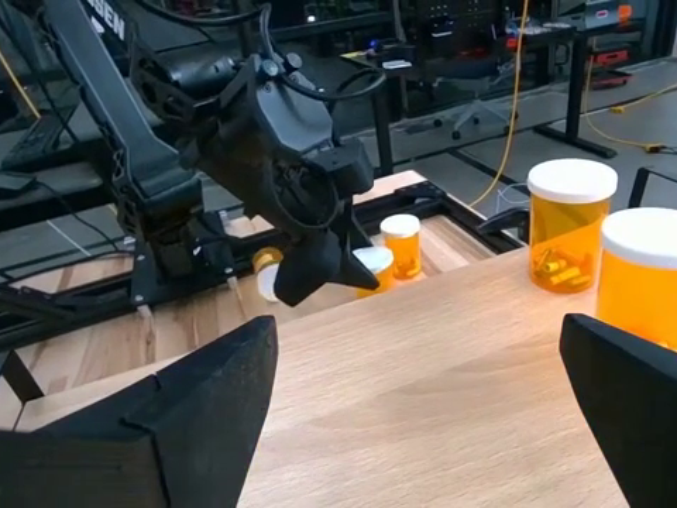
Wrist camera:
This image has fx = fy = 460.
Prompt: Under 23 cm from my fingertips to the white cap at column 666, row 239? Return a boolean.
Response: true

